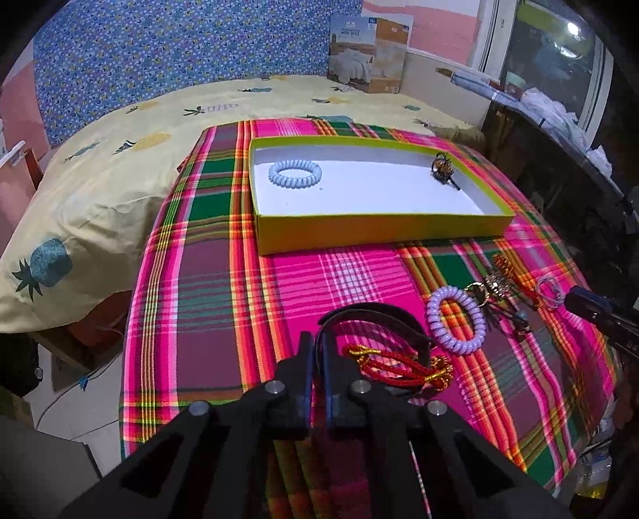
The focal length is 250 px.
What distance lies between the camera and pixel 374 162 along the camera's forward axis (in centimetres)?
28.6

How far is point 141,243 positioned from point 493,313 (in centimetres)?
51.2

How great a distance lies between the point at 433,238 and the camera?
0.200m

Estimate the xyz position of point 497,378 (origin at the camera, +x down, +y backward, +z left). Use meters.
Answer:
(0.073, -0.126, -0.127)

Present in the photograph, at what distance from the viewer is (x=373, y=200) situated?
229 mm

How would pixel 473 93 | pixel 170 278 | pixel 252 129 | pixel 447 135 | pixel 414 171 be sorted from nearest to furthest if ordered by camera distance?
1. pixel 170 278
2. pixel 414 171
3. pixel 252 129
4. pixel 447 135
5. pixel 473 93

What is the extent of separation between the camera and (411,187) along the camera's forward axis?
0.259m

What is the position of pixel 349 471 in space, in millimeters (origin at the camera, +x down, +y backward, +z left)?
(97, -91, -17)

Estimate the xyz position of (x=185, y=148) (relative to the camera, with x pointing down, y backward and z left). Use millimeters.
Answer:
(-274, -429, 284)

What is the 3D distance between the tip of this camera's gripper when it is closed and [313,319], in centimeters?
1.6

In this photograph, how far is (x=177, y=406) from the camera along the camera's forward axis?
10.0cm

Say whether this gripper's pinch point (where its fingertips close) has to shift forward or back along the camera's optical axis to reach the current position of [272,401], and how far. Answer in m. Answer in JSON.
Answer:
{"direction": "back", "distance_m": 0.061}

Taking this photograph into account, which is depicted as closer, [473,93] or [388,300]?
[388,300]

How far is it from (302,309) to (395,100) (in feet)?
4.694

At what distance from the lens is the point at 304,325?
0.142 m

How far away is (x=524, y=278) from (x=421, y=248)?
138mm

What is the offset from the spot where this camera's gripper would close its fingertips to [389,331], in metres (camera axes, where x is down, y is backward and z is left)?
(0.000, -0.012, -0.045)

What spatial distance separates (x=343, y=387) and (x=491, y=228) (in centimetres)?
24.0

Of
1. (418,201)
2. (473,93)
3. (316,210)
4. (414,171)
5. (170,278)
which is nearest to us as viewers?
(170,278)

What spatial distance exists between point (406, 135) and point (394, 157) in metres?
0.175

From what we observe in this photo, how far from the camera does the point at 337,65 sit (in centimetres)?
113.2

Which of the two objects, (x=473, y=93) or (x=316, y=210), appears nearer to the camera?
(x=316, y=210)

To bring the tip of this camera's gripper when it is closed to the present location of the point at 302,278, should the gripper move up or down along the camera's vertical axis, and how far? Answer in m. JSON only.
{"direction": "up", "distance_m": 0.032}

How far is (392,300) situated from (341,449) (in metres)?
0.100

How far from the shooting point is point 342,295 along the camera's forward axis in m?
0.157

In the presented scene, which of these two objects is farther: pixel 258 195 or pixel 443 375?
pixel 258 195

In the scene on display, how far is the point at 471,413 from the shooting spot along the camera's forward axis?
11.1cm
